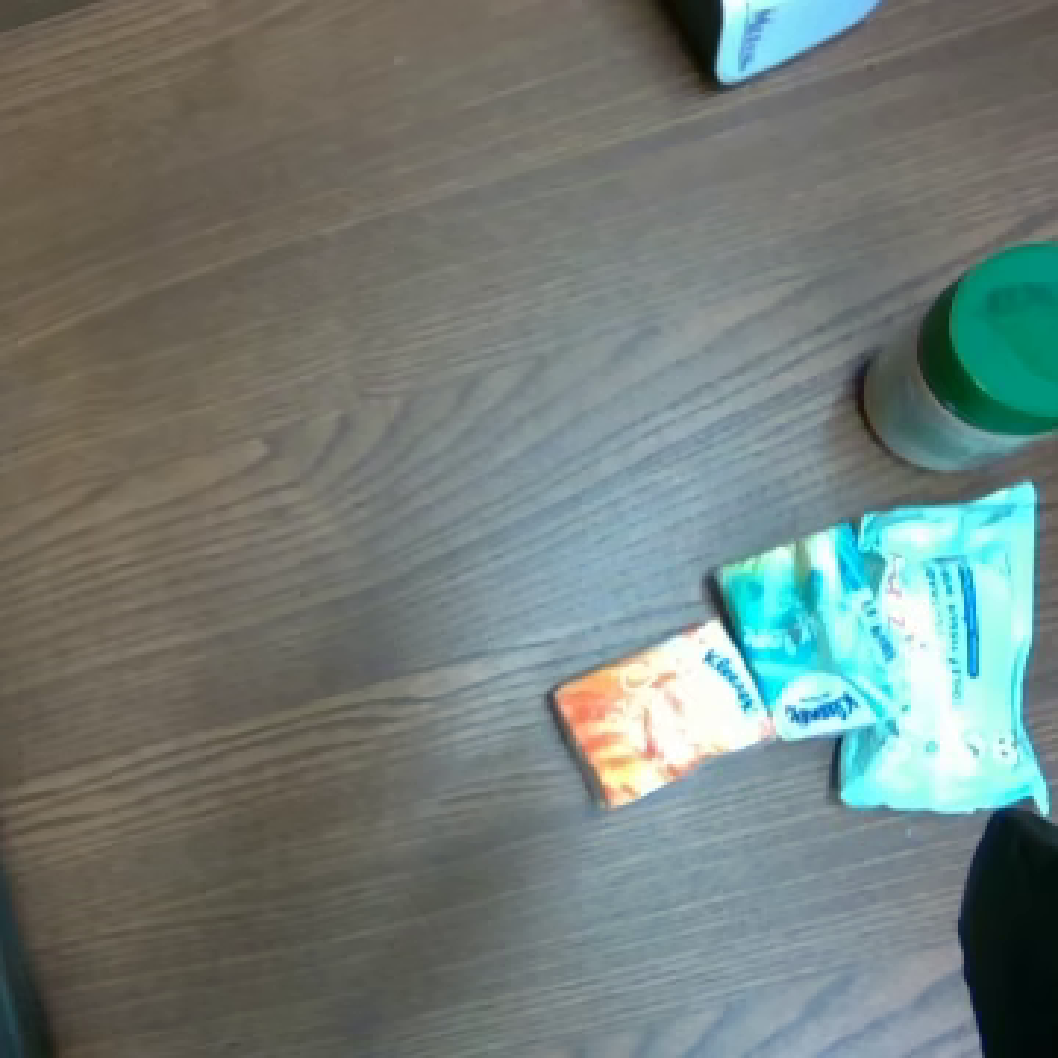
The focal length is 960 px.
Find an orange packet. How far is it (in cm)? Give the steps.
Location: (665, 709)
Edges: (579, 752), (750, 674)
Span in the image = √((750 − 579)² + (752 − 674)²) = 188 px
True span ≈ 7.4 cm
Distance from the camera = focal length × true span ÷ span in the image = 960 × 7.4 ÷ 188 = 37.8 cm
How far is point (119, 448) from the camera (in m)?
0.448
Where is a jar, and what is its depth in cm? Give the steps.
Location: (1018, 357)
Edges: (956, 284), (1047, 435)
Span in the image = √((1047 − 956)² + (435 − 284)²) = 176 px
True span ≈ 6.2 cm
Distance from the camera = focal length × true span ÷ span in the image = 960 × 6.2 ÷ 176 = 33.8 cm
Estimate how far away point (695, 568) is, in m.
0.412
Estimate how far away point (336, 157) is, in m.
0.463
